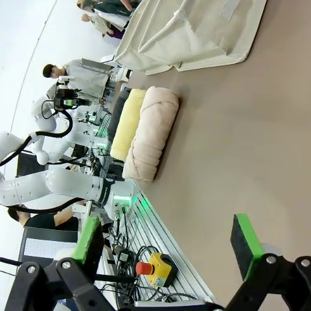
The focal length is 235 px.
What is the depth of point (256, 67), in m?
0.310
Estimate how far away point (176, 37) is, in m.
0.342
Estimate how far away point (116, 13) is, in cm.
375.7
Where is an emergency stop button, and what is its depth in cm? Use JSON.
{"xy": [150, 267], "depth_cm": 60.1}
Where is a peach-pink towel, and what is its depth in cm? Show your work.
Location: (152, 133)
Edges: (135, 181), (166, 88)
Size in the image = sqrt((166 - 135)**2 + (181 - 88)**2) = 98 px
Actual size ~ 21.3 cm
Depth = focal length * actual size / size in the image = 235 * 21.3 / 98 = 51.1 cm
